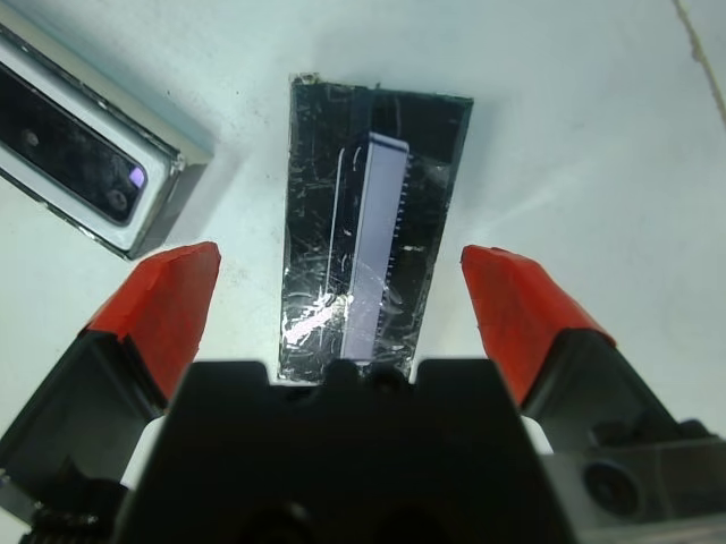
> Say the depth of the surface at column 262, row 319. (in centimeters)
About 17.4 cm.
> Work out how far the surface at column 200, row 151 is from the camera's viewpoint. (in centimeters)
About 14.1 cm.
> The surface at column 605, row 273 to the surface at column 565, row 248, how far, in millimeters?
About 22 mm.
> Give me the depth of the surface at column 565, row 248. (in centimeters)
About 14.2 cm.
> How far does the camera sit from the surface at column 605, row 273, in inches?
About 5.7 in.
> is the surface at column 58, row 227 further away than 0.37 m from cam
No.
